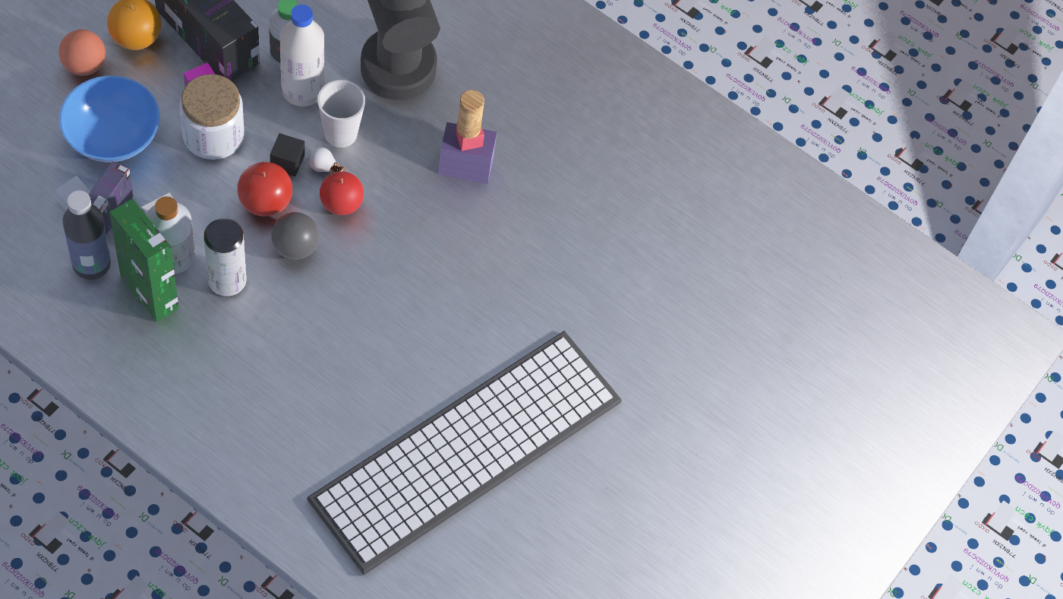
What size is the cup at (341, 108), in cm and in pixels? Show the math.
Actual span ≈ 9.7 cm
Endpoints: (341, 80), (341, 147)
Span in pixels = 147 - 80 = 67 px
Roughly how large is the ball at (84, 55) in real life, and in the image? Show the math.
Actual span ≈ 6.5 cm
Endpoints: (65, 36), (98, 68)
Span in pixels = √((98 - 65)² + (68 - 36)²) = 46 px
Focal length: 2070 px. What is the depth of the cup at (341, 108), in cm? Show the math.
Distance = focal length × actual span / span in pixels = 2070 × 9.7 / 67 = 299.7 cm
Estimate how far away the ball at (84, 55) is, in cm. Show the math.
Distance = focal length × actual span / span in pixels = 2070 × 6.5 / 46 = 292.5 cm
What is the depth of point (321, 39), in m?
2.937
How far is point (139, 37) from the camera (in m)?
3.014
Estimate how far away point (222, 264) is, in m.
2.803
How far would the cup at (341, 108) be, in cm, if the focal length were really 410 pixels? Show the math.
Distance = focal length × actual span / span in pixels = 410 × 9.7 / 67 = 59.4 cm
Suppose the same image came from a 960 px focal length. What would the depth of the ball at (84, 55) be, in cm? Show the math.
Distance = focal length × actual span / span in pixels = 960 × 6.5 / 46 = 135.7 cm
